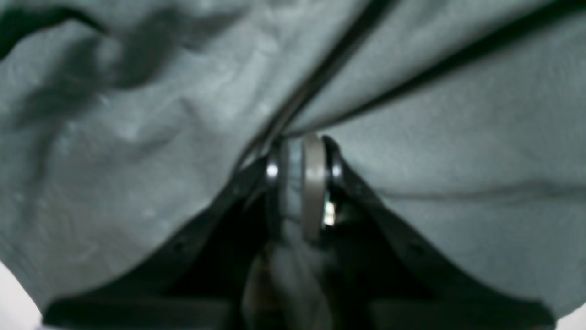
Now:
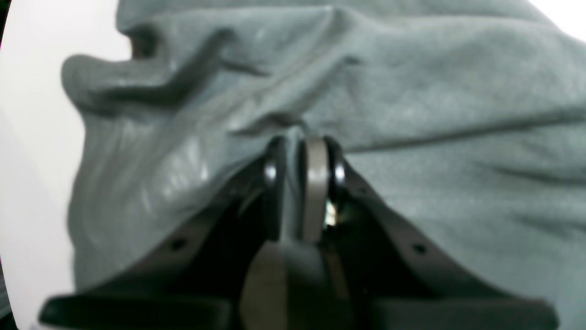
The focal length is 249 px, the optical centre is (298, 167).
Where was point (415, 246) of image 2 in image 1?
on the gripper
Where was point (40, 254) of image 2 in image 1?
out of view
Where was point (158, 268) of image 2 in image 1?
on the gripper
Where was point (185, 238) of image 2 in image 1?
on the gripper
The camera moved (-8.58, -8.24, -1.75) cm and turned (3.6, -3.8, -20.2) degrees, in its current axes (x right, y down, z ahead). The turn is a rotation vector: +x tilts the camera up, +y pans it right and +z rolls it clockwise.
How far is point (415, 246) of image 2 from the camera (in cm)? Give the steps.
In image 1: it moves with the camera, so can't triangulate
Estimated depth ≈ 6.4 cm
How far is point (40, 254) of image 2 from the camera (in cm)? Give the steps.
In image 1: out of view, so can't triangulate
Estimated depth ≈ 16.6 cm
